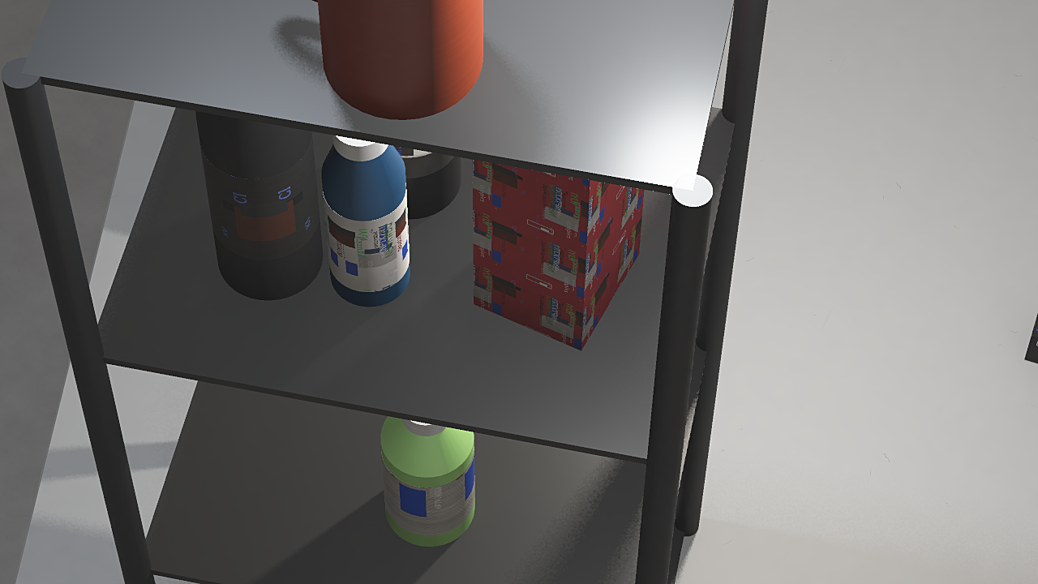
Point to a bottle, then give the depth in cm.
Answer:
(366,221), 143.3 cm

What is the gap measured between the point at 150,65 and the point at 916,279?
0.99m

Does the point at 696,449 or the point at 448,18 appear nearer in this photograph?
the point at 448,18

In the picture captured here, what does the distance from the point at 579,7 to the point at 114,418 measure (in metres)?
0.41

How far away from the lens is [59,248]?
138.1 cm

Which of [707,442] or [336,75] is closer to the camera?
[336,75]

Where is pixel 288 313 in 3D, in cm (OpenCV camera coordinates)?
(-13.0, 1.2, 149.9)

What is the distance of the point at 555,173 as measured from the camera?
1.25m

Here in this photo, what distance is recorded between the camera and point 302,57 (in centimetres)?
128.3

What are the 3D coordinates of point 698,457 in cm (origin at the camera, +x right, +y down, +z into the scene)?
(12.8, 11.8, 190.0)

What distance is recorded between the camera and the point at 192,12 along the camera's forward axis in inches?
51.10

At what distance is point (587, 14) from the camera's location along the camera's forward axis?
4.263ft

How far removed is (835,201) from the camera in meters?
2.17

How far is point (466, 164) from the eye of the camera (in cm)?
155.9

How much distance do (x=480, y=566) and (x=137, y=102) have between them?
690 mm

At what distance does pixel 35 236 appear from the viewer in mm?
3111

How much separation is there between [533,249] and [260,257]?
0.509 feet

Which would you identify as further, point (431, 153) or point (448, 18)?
point (431, 153)
